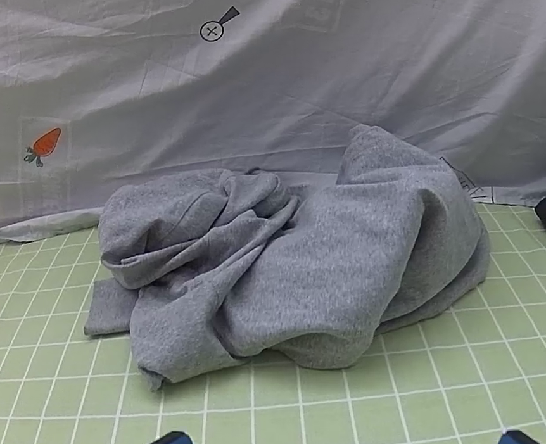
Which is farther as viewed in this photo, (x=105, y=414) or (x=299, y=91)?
(x=299, y=91)

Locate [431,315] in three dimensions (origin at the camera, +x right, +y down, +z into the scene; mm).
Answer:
(146, 85, 413)

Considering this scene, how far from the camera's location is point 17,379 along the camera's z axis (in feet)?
1.294

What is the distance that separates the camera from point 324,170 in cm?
62.9

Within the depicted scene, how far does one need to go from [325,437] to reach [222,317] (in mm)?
131

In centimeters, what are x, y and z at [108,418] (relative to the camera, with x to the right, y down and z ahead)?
(-14.1, 15.3, 34.9)

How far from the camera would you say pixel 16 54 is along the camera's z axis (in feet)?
1.719

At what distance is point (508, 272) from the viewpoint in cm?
46.7

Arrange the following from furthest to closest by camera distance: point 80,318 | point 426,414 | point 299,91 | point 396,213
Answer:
point 299,91
point 80,318
point 396,213
point 426,414

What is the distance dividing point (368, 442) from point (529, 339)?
191mm

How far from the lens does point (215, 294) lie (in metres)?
0.374

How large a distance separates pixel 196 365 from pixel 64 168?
39.7cm

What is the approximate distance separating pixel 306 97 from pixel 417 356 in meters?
0.356

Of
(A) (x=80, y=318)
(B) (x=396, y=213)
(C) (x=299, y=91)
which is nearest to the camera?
(B) (x=396, y=213)

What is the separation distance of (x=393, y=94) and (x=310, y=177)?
0.507 feet

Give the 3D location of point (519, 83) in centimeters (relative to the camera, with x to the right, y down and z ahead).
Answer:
(29.2, -18.4, 51.0)

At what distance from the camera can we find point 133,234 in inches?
16.63

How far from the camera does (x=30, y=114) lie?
1.872 ft

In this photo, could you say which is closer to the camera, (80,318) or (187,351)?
(187,351)

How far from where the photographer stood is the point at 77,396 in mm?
372

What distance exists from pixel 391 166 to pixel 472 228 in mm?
103

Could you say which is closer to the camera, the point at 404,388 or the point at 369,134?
the point at 404,388

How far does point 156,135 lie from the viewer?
2.005 ft
